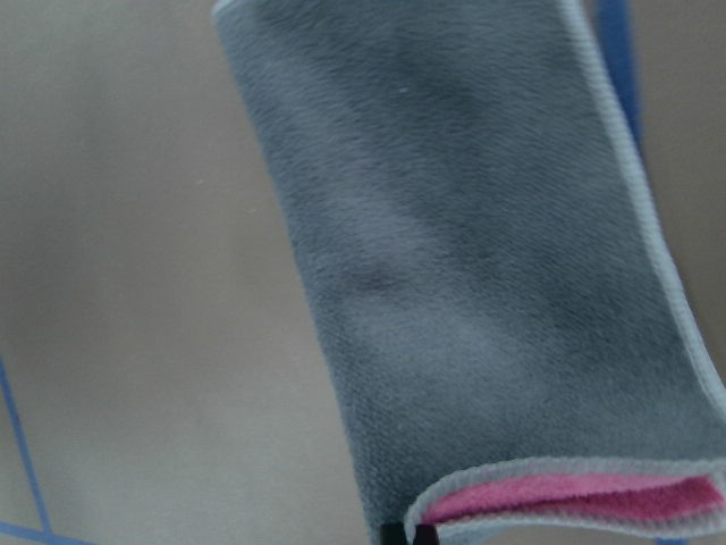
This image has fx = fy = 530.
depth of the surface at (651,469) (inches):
7
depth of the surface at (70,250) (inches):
11
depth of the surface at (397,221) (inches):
8
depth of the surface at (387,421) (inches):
8
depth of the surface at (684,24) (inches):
6
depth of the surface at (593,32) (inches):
7
